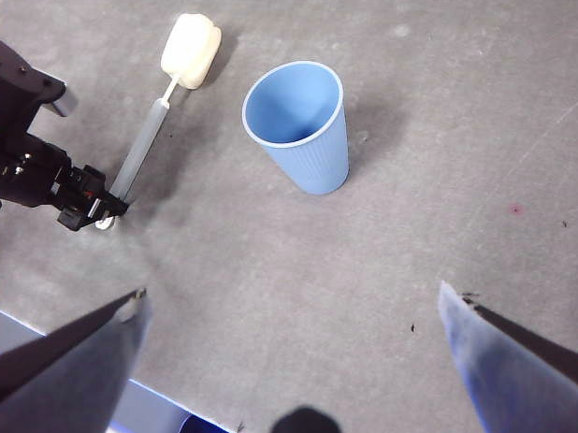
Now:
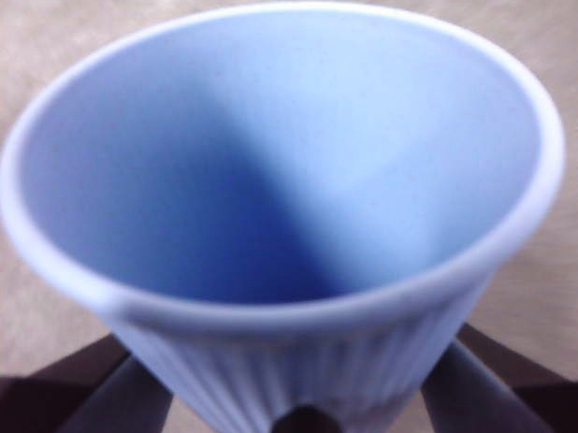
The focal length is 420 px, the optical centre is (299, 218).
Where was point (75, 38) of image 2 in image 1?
[132, 62]
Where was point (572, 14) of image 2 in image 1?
out of view
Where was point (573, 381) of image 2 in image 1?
on the gripper
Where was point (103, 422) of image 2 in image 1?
on the gripper
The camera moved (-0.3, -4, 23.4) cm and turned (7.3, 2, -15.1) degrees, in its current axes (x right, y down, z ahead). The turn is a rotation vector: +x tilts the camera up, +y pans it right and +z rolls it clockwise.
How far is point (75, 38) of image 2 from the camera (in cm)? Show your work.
Match in image 1: (132, 62)
Lens distortion: small
Without the rotation = (132, 62) rotated by (-7.3, -2, 15.1) degrees = (161, 80)
Disparity in x = 161 - 75 = 86 px
Pixels from centre = 161 - 299 = -138 px
Depth = (focal length * move right - pixels from centre * move ahead) / disparity = (420 * (-0.3) - (-138) * 23.4) / 86 = (-126 - (-3229.2)) / 86 = 3103.2 / 86 = 36.1 cm
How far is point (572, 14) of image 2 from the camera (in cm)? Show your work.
Match in image 1: out of view, so can't triangulate
Depth ≈ 30.3 cm
